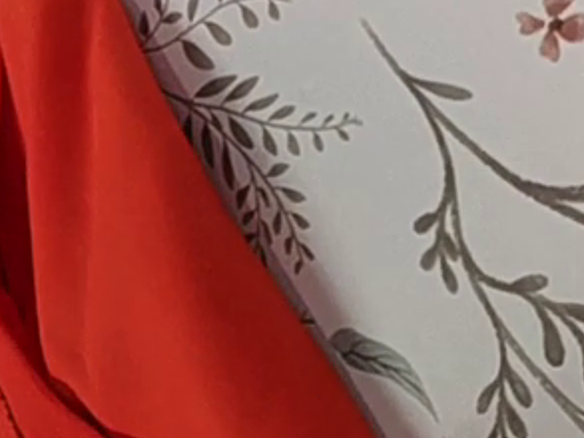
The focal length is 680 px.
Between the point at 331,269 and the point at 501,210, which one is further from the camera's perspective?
the point at 331,269

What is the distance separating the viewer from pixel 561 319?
0.093 meters

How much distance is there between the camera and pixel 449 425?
0.106 meters

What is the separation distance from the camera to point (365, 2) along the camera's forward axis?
116mm

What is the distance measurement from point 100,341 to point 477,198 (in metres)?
0.087

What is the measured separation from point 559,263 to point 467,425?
0.031m

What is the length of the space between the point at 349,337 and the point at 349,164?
31mm

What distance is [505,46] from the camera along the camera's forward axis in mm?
98

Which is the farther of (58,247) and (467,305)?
(58,247)

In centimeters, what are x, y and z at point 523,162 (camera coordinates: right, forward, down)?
(3.4, 9.7, -0.9)

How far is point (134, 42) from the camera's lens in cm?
15.0

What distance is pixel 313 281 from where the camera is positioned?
0.126m

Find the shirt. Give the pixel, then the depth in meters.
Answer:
[84,309], 0.149 meters

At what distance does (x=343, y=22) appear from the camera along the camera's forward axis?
0.392 ft

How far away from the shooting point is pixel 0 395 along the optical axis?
6.79 inches

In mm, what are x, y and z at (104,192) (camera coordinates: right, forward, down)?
(-40, 140, -6)

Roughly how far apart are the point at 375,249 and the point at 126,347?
2.26 inches

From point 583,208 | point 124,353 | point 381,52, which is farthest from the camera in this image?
point 124,353
